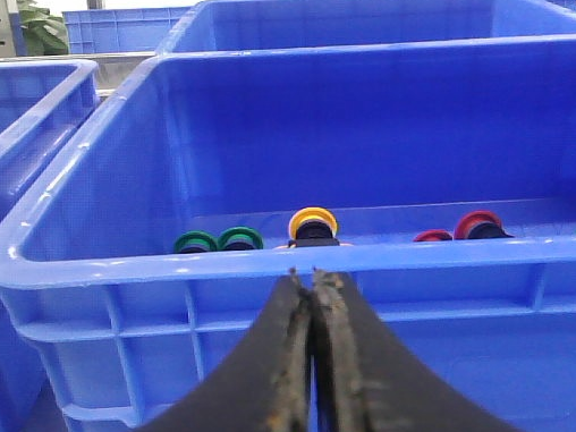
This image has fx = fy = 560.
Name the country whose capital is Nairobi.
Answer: Kenya
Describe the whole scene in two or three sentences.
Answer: A large blue bin fills most of the view, with more blue bins beside and behind it. Inside it are a few small round items with green, yellow and red rims and dark parts. A dark, blurry gripper reaches up from the bottom edge, and a bit of green foliage shows at the top left.
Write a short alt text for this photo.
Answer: A dark gripper in front of a blue bin holding a few small, colorful round items.
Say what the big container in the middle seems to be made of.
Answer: It seems to be made of molded plastic.
What is the depth value of the blue crate near [117, 267]? No need to be exact.
Answer: The blue crate near [117, 267] sits about 21 cm away.
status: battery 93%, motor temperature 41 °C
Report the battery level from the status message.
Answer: The battery level is 93%.
